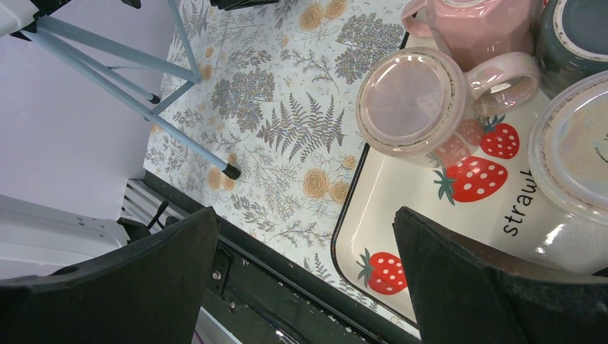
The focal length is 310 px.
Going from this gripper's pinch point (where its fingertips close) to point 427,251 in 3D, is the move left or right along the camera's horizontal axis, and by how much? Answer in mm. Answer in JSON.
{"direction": "right", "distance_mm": 43}

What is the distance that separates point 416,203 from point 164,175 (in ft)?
1.700

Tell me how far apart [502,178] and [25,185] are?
0.784 metres

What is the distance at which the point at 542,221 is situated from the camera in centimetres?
26.8

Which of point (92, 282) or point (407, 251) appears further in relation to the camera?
point (407, 251)

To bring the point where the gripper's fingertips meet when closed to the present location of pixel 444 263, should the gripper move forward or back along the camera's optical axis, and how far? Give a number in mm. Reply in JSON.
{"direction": "back", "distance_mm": 54}

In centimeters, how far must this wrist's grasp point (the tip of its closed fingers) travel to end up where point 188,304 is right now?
6.3

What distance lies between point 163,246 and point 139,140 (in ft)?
2.399

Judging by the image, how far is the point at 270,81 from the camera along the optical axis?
1.574 ft

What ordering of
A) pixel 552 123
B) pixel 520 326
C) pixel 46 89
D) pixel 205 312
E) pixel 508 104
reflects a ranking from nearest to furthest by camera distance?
pixel 520 326
pixel 552 123
pixel 508 104
pixel 205 312
pixel 46 89

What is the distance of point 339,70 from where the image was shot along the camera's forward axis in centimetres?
40.7

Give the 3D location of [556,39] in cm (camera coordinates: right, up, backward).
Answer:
(16.4, 9.0, -20.2)

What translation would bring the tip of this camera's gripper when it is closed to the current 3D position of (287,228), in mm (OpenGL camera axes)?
(-26, -57, -291)

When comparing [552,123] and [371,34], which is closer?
[552,123]

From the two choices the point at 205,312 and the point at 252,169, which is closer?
the point at 252,169

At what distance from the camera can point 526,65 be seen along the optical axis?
210 mm

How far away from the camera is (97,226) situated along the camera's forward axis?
401 millimetres

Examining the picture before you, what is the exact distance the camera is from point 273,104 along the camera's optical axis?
0.474 metres

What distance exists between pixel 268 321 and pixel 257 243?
0.373ft

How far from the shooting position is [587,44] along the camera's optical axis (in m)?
0.193

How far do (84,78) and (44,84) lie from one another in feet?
0.216

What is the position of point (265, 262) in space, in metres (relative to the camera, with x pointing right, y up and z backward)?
(-0.063, -0.132, -0.471)

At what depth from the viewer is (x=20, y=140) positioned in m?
0.563

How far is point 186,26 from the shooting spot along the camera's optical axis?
0.636 meters

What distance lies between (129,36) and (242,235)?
49.4cm

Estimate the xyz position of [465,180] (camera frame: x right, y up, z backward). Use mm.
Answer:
(158, -5, -307)

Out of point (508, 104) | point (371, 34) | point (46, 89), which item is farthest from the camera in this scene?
point (46, 89)
